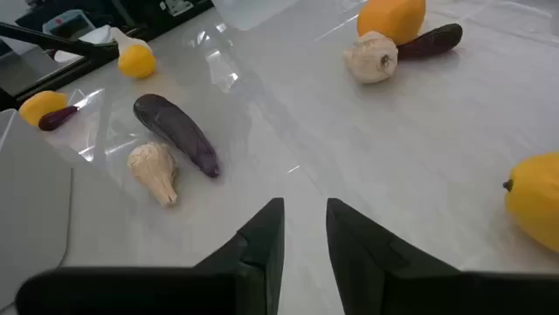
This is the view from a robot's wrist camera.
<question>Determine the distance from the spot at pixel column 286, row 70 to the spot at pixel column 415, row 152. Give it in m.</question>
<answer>approx 0.189m</answer>
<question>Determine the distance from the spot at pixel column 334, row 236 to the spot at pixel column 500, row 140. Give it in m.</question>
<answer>approx 0.160m</answer>
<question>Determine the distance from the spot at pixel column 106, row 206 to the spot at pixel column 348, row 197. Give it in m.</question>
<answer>approx 0.231m</answer>
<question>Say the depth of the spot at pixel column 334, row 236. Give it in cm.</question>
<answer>Roughly 9.3cm from the viewpoint.</answer>
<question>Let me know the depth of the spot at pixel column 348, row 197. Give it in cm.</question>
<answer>Around 19.3cm.</answer>
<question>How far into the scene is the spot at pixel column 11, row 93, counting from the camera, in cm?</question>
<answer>Roughly 63.6cm.</answer>
